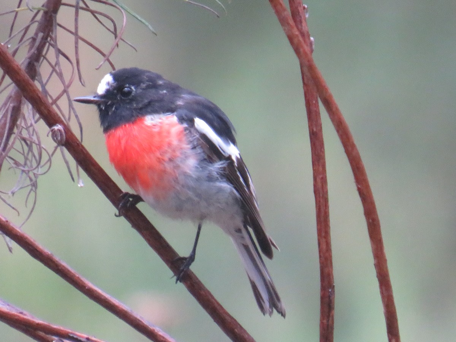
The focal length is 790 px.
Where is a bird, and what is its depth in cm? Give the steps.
Position in the image: (184, 166)
Edges: (110, 73), (285, 314)
Apparent size = √((285 − 110)² + (314 − 73)²) = 298 px
Real size ≈ 12.0 cm
Depth = focal length × real size / apparent size = 790 × 12.0 / 298 = 31.8 cm
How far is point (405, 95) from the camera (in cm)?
40.1
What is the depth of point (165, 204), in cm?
31.2
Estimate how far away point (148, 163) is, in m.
0.300
